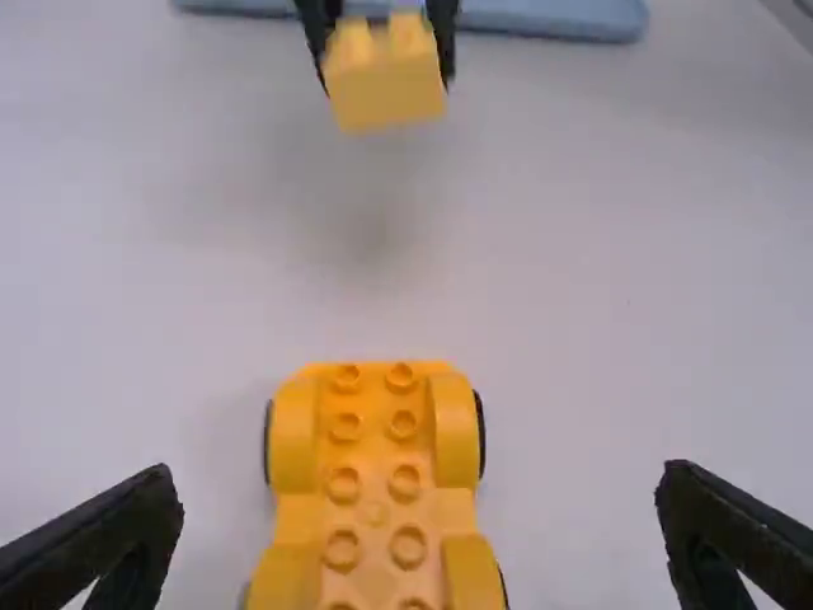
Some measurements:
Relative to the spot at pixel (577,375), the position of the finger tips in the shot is lower.
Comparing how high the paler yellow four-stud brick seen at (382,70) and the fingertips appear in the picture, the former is higher.
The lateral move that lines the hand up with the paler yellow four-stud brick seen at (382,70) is 10 mm to the left.
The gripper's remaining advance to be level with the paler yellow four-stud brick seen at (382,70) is 83 mm.
